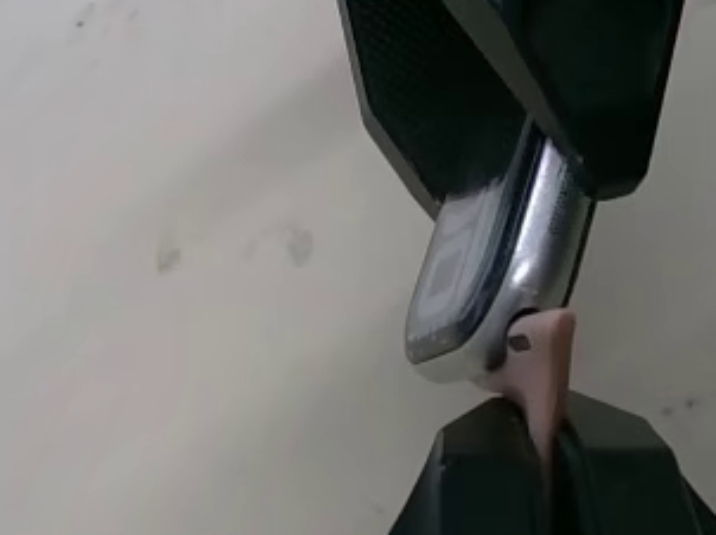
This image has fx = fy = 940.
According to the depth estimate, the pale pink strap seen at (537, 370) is 90 millimeters from the camera.
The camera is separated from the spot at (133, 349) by 284 millimeters.
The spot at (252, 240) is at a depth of 283 millimeters.
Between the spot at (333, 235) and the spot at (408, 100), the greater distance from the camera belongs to the spot at (333, 235).
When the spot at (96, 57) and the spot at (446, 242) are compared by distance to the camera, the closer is the spot at (446, 242).
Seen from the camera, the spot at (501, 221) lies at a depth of 96 millimeters.
